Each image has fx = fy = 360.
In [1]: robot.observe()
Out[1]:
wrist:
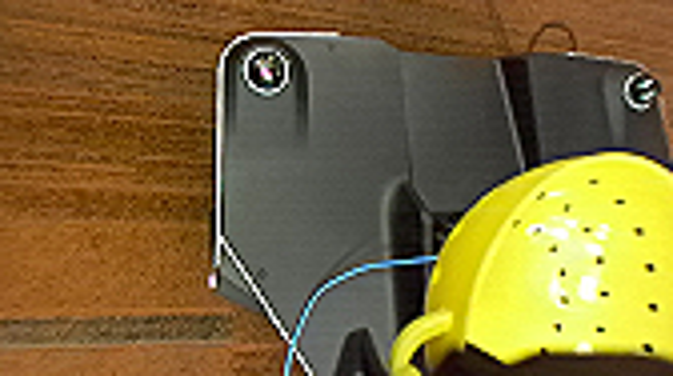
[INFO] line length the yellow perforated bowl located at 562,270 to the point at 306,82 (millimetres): 369
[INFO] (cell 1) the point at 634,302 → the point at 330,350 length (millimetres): 310
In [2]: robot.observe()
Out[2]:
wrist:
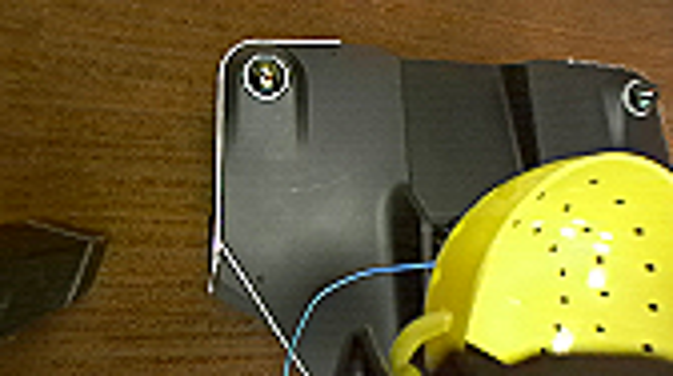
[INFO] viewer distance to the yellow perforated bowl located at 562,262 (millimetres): 151
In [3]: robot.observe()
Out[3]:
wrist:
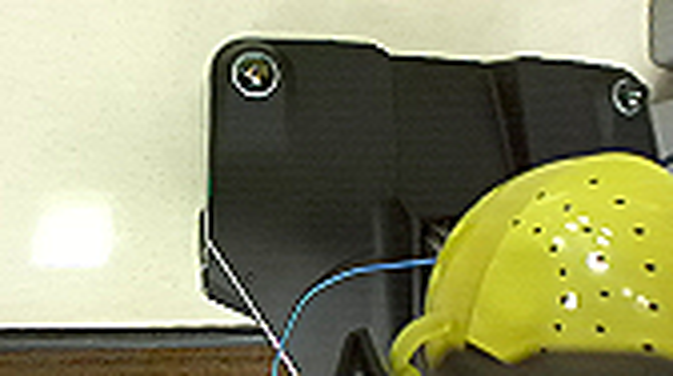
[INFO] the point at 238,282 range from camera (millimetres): 407
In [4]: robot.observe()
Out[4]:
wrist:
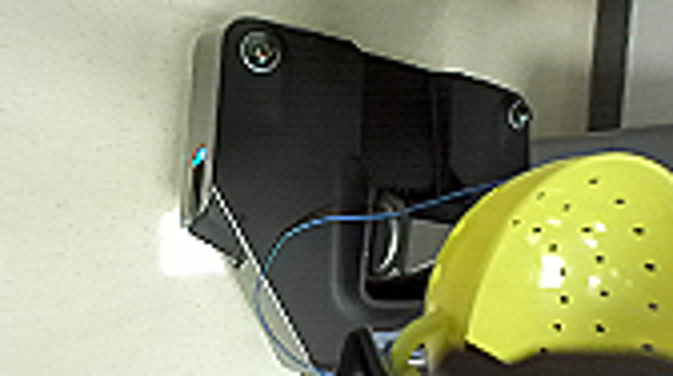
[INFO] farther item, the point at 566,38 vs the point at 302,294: point at 566,38
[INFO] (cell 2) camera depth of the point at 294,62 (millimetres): 456
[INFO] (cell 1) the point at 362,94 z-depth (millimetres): 461
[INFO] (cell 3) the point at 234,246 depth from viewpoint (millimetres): 412
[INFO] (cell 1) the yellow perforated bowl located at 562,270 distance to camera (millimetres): 145
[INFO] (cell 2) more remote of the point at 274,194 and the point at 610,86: point at 610,86
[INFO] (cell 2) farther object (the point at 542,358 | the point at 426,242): point at 426,242
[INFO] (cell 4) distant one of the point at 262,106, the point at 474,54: point at 474,54
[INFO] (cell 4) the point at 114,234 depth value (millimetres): 726
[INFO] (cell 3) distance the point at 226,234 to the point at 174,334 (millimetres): 384
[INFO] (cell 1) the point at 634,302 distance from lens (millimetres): 142
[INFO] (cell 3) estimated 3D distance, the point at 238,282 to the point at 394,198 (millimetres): 207
